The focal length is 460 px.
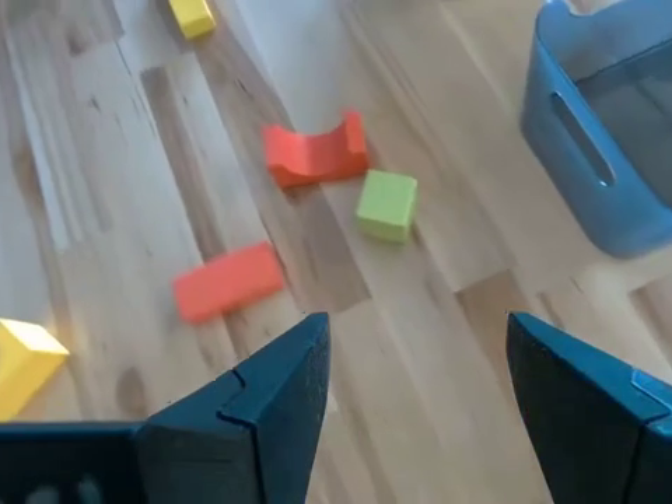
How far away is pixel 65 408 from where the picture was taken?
28.3 centimetres

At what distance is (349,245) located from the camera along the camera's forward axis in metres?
0.287

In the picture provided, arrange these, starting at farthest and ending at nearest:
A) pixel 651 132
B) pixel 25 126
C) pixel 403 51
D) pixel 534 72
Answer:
pixel 25 126, pixel 403 51, pixel 651 132, pixel 534 72

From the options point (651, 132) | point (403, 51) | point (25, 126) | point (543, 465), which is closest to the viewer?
point (543, 465)

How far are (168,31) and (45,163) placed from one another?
13.3 centimetres

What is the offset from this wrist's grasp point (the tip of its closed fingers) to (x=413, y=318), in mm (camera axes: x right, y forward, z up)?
(25, 159, -21)

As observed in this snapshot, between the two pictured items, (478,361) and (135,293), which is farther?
(135,293)

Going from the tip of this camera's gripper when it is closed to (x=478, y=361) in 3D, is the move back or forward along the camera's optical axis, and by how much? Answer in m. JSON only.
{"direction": "forward", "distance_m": 0.146}

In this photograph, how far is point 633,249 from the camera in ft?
0.799

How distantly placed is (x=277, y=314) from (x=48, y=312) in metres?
0.148

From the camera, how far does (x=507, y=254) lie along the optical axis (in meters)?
0.270

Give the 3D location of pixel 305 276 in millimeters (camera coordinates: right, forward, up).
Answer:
(-18, 285, -15)

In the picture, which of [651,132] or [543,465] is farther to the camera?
[651,132]

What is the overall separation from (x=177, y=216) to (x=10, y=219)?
0.118 meters

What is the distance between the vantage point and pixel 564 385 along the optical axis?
75mm

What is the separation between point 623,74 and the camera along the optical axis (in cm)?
29.4

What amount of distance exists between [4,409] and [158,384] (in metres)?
0.084

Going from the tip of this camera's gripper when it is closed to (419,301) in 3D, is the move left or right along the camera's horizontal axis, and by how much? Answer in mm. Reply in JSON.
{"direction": "right", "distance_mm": 29}

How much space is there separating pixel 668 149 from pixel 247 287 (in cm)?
28.1

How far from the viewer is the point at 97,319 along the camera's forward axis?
297 mm

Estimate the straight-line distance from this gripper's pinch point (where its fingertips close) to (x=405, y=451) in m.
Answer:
0.166

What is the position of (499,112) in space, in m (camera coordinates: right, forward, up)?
(0.111, 0.300, 0.095)

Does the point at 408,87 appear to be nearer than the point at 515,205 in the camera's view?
No

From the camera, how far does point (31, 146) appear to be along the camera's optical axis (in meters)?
0.346

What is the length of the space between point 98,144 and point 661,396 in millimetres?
364

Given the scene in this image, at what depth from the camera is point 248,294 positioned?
0.896ft

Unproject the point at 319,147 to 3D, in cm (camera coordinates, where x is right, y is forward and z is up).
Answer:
(-1.0, 29.5, 6.7)
